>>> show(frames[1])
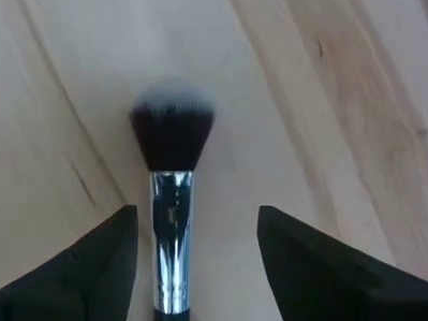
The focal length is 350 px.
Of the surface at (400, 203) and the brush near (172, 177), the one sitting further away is the surface at (400, 203).
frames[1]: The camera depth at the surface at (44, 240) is 10.9 cm.
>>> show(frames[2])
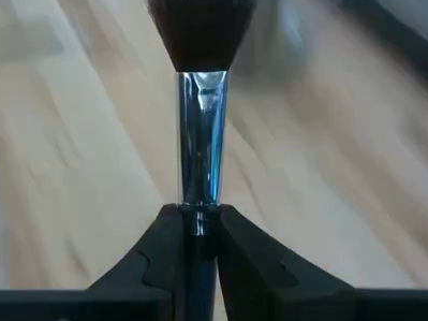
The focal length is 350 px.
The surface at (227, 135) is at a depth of 29.1 cm.
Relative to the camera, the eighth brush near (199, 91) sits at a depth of 8.8 cm.
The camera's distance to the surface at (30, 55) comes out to 33.4 cm.
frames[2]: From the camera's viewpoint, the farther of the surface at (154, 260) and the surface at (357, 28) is the surface at (357, 28).
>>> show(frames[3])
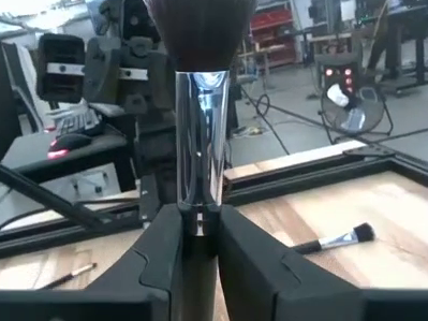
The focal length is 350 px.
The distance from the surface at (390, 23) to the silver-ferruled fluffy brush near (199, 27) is 488.0 cm.
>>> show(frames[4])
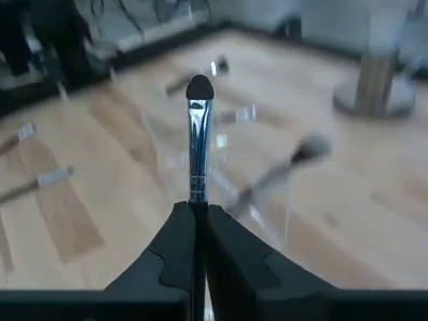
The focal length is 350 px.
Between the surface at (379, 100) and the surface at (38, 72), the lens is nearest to the surface at (379, 100).
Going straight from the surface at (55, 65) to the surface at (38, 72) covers 5.6 cm.
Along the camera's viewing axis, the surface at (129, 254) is 33.2 cm out.
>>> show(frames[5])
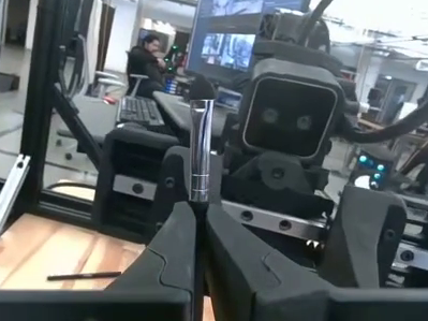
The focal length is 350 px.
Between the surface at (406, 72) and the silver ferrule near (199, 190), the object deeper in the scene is the surface at (406, 72).
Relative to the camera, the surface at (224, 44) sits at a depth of 113.0 cm.
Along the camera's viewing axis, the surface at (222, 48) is 114.3 cm out.
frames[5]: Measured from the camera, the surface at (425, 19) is 455.0 cm away.
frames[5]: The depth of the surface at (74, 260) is 50.3 cm.
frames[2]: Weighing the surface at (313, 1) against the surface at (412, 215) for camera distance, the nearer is the surface at (412, 215).
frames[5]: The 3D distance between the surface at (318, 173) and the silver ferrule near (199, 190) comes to 10.2 cm.
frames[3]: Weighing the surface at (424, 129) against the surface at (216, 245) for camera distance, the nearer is the surface at (216, 245).
